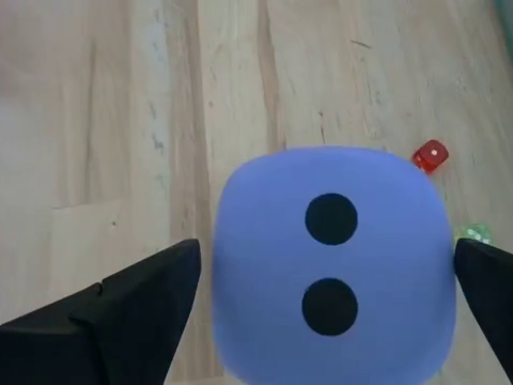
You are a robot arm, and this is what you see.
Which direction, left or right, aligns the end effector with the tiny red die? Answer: right
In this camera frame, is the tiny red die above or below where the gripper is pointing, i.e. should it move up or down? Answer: up
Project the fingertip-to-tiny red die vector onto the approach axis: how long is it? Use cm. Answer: approx. 8.7 centimeters
